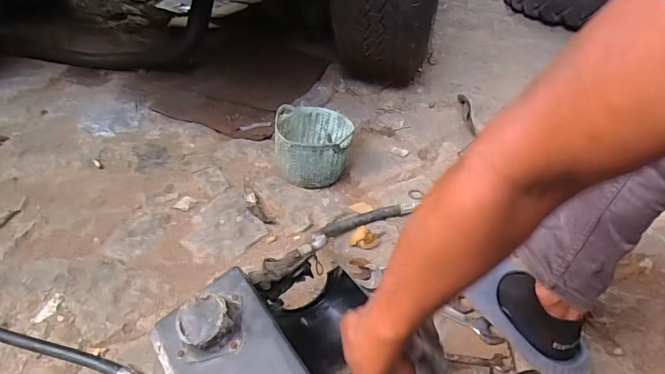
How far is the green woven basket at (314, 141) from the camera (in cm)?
99.7
